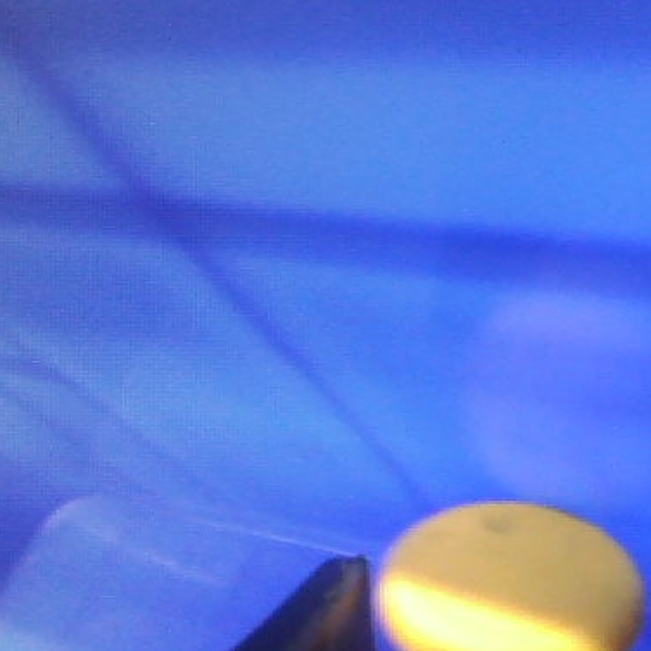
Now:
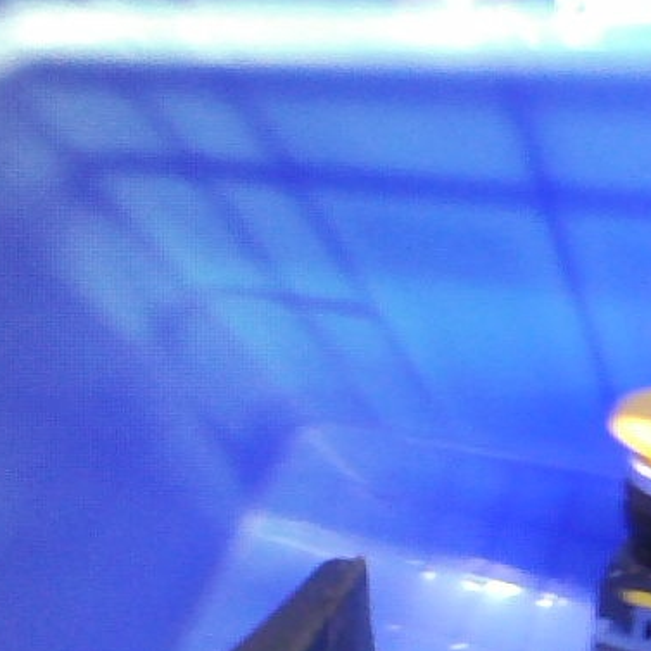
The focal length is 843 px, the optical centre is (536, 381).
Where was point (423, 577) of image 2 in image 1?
out of view
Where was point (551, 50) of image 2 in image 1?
out of view
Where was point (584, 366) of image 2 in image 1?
[370, 464]
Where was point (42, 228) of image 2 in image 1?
out of view
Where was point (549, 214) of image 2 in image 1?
[210, 245]
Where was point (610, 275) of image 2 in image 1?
[351, 345]
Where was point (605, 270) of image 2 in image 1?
[340, 337]
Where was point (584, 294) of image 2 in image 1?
[324, 371]
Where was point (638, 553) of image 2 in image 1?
out of view
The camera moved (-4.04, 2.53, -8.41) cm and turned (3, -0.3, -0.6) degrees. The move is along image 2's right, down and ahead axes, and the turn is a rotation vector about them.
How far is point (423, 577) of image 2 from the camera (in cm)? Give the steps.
In image 1: out of view, so can't triangulate
Depth by eye: about 27.1 cm
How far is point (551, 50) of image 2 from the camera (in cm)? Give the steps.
In image 1: out of view, so can't triangulate
Depth by eye: about 15.9 cm
